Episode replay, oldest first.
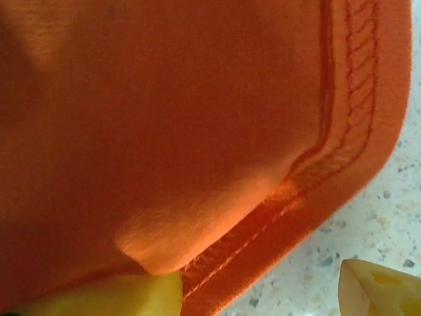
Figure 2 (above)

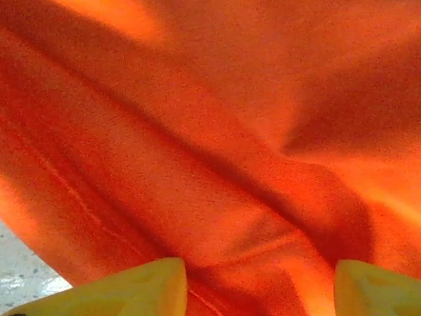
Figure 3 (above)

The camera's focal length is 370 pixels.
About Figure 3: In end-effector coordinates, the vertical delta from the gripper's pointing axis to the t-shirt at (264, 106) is 16 mm up.
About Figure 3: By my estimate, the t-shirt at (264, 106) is 156 mm from the camera.
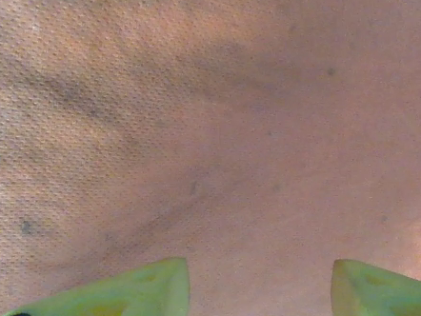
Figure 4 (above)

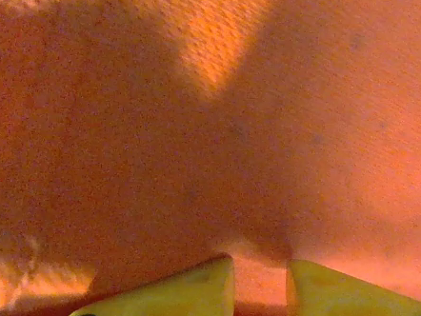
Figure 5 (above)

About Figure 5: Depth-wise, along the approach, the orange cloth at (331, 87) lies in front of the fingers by 11 mm.
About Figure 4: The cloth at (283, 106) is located 68 mm from the end effector's fingertips.
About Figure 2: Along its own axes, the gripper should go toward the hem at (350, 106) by 19 mm to the right and 43 mm up.
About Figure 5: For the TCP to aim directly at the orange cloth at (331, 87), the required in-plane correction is 15 mm to the right and 47 mm up.
